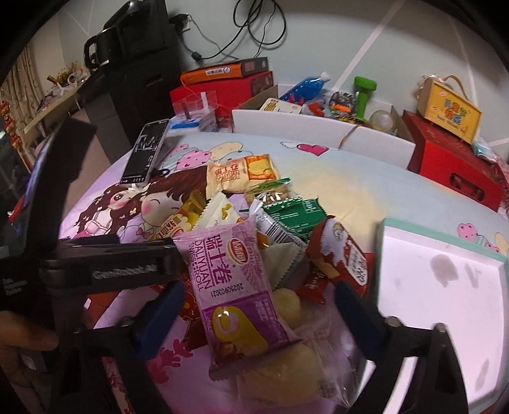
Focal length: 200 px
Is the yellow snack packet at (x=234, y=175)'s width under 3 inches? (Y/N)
Y
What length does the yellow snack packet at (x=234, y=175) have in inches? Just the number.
3.7
